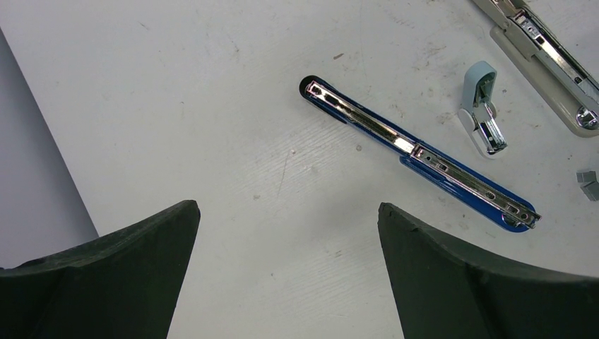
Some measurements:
From the jaws, how far left or right is the long grey stapler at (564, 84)? Report lengths in cm. No need to be exact. Format: JSON Use signs: + is right. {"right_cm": 27}
By how much should the gripper move forward to bring its tips level with the long grey stapler? Report lengths in cm. No need to be exact. Format: JSON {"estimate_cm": 18}
